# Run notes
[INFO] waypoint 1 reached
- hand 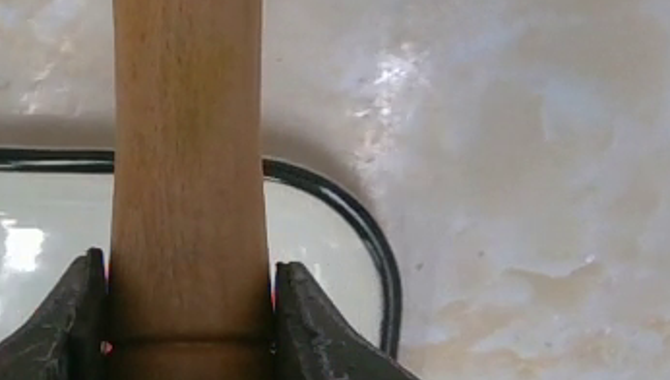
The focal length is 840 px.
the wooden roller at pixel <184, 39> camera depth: 0.12 m
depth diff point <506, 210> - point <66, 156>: 0.04 m
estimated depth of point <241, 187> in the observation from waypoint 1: 0.13 m
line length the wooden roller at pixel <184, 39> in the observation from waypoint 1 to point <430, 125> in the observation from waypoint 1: 0.12 m
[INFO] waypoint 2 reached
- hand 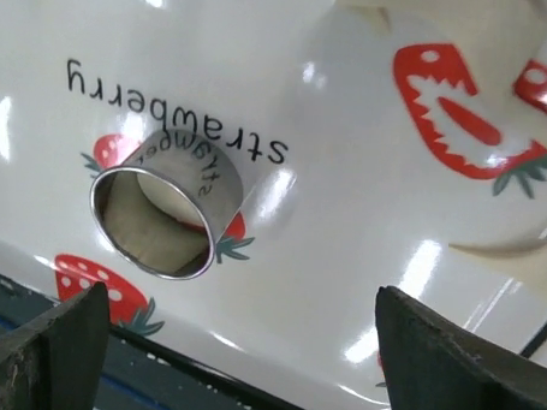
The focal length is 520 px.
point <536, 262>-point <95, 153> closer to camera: Point <536, 262>
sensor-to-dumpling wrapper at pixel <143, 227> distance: 0.25 m
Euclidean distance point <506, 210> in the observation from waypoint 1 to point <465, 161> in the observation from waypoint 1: 0.02 m
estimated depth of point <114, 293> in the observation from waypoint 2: 0.32 m
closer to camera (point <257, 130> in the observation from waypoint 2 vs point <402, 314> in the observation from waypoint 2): Point <402, 314> in the observation from waypoint 2
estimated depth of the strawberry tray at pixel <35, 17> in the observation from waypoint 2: 0.22 m
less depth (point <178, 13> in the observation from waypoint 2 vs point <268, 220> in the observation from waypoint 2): Point <178, 13> in the observation from waypoint 2
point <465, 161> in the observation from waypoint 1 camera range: 0.24 m
